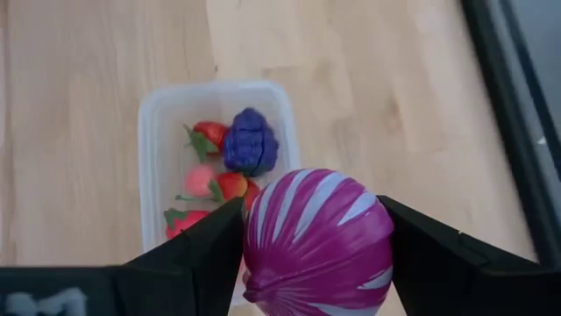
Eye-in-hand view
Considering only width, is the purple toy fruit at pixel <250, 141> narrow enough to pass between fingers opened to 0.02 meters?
no
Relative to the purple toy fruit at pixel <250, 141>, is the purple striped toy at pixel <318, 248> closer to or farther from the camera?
closer
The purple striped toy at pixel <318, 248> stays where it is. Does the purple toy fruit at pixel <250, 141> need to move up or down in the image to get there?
down
